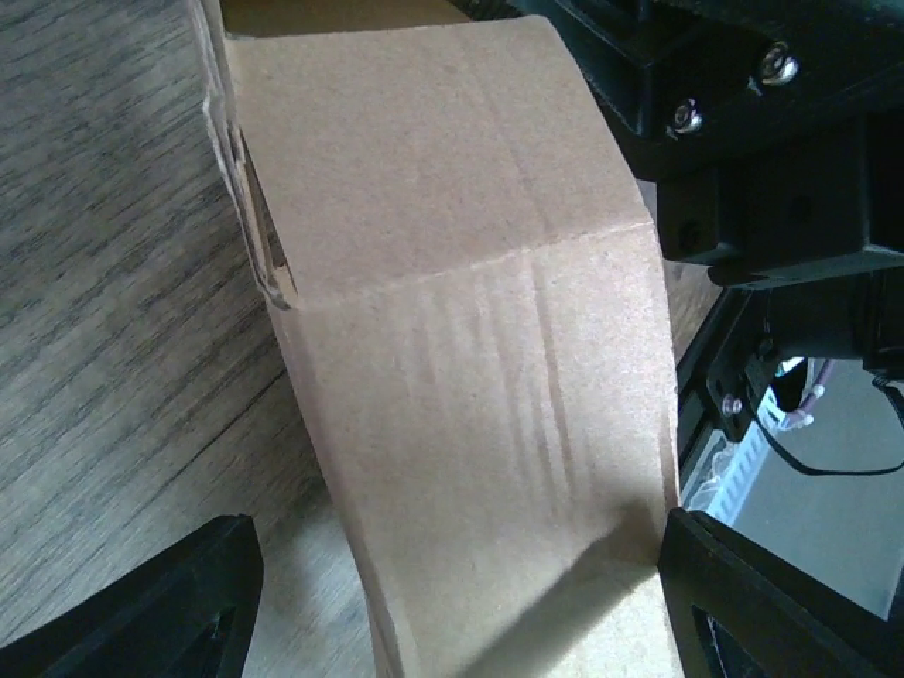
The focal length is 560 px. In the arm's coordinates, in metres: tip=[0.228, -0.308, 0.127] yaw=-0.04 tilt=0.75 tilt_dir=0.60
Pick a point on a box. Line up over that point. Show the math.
Box: pixel (466, 355)
Where the gripper would land: (461, 545)
Offset right in the picture ≈ -0.010 m
Offset up in the picture ≈ 0.034 m
Picture right, in the arm's axes = (cos(yaw), sin(yaw)) = (cos(-0.04), sin(-0.04)) = (0.999, -0.040)
Picture up, in the arm's axes = (-sin(yaw), cos(yaw)) = (0.040, 0.999)
Move = offset right × picture right + offset up × picture up = -0.010 × (0.999, -0.040) + 0.034 × (0.040, 0.999) = (-0.009, 0.034) m
New position = tip + move = (0.228, -0.308) + (-0.009, 0.034) = (0.219, -0.274) m
Length of the move = √((-0.009)² + 0.034²) = 0.035 m
Lined up before the move (within 0.02 m)? 0.035 ≥ 0.02, so no
